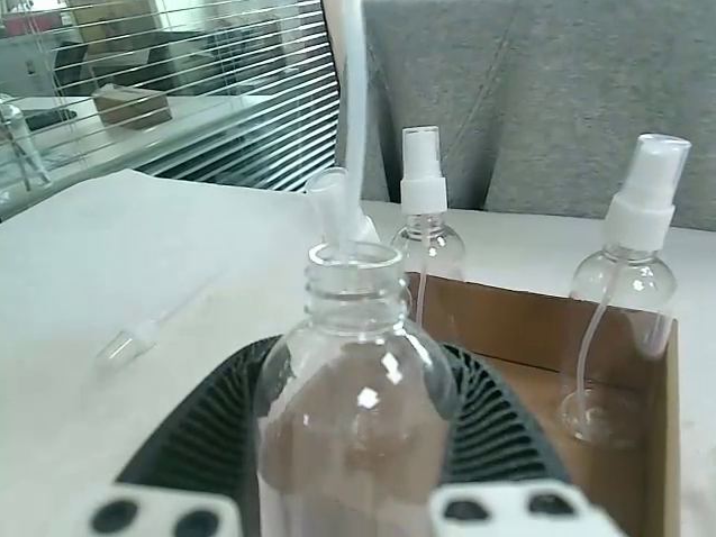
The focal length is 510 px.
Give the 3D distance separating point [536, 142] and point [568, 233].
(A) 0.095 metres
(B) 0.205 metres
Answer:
A
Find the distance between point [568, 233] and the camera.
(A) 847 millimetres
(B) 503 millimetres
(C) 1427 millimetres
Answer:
B
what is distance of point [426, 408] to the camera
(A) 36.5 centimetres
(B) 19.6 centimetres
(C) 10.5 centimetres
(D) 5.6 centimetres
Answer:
C
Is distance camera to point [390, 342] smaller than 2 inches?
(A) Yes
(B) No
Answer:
B
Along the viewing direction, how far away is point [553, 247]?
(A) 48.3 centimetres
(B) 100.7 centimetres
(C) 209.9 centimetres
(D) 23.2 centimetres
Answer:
A
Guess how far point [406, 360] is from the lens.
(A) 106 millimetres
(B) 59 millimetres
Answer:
A
